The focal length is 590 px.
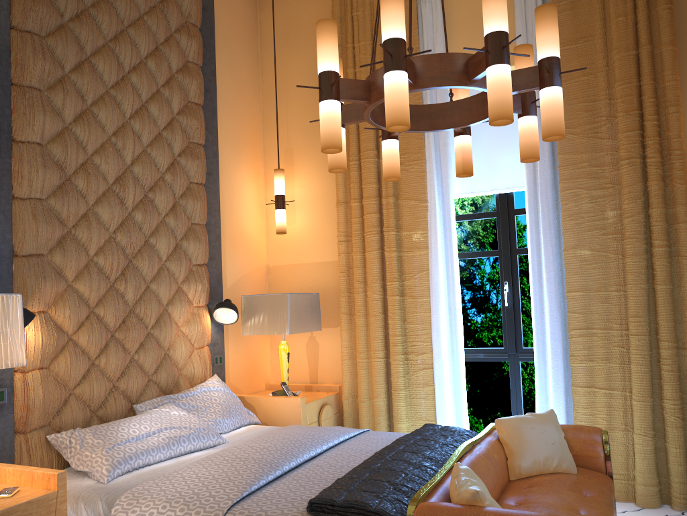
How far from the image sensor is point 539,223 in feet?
13.5

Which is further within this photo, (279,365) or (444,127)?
(279,365)

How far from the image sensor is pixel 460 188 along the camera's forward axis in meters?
4.67

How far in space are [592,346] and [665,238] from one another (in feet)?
2.67

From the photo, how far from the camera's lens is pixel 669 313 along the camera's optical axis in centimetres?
363

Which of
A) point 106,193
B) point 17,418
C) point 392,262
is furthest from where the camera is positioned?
point 392,262

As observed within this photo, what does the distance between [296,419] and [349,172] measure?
6.32 ft

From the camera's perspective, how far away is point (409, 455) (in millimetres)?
2784

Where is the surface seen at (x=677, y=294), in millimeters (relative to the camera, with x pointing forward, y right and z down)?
(3682, 2070, 149)

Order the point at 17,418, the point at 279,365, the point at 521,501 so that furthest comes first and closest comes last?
the point at 279,365 → the point at 17,418 → the point at 521,501

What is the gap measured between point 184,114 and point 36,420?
223 cm

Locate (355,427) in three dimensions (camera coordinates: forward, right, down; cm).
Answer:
(458, 10, 121)

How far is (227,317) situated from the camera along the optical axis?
14.4 feet

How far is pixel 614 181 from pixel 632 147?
24 cm

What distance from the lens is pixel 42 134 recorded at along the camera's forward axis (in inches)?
123

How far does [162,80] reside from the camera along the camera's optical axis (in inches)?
157

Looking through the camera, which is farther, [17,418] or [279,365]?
[279,365]

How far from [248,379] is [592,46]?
11.4ft

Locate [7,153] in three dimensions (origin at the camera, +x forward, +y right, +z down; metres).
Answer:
(2.99, -1.69, -0.59)

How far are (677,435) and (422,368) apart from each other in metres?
1.66

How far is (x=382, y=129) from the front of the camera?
3015 millimetres

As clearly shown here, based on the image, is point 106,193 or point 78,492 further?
point 106,193

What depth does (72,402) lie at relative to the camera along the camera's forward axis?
10.5ft
